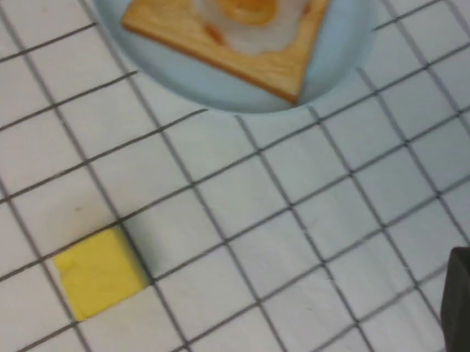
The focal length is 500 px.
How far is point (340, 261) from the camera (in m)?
0.316
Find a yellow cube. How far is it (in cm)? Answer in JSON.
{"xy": [103, 277], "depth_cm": 25.5}
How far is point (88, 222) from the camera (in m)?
0.292
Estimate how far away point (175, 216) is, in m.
0.302
